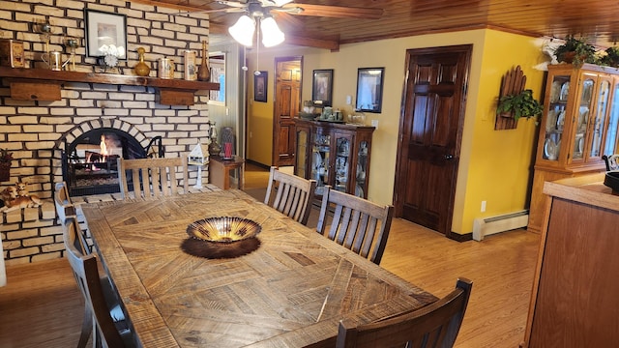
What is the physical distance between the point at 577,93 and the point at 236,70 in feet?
15.1

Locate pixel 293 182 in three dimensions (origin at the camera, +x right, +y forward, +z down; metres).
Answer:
(-0.10, 2.62, 0.05)

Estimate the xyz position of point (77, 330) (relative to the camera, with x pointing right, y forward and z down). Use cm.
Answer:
(-137, 251, 92)

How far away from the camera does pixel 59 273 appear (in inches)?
129

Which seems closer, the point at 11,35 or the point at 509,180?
the point at 11,35

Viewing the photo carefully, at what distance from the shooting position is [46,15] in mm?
3416

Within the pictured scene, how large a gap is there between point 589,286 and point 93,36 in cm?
393

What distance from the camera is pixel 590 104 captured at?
15.3 feet

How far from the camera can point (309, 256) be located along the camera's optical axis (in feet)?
5.96

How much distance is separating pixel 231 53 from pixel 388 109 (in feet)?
9.54

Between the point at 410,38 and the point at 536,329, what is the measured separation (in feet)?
11.1

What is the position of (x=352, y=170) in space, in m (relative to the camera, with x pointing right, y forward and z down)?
(0.52, 5.14, -0.04)

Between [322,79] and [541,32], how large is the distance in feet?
8.99

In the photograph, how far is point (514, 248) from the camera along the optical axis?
426cm

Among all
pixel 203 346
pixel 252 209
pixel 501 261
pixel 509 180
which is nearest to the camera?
pixel 203 346

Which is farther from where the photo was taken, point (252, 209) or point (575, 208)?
point (252, 209)

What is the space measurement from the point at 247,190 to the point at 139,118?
2.37 m

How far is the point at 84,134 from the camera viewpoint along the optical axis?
3732 mm

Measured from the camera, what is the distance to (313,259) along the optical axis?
1.79m

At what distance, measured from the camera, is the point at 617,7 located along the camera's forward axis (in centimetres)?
311

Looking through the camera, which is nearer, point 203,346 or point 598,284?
point 203,346

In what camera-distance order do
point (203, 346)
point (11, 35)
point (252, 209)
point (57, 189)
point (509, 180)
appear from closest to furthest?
point (203, 346), point (57, 189), point (252, 209), point (11, 35), point (509, 180)

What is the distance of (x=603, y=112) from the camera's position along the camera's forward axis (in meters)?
4.84
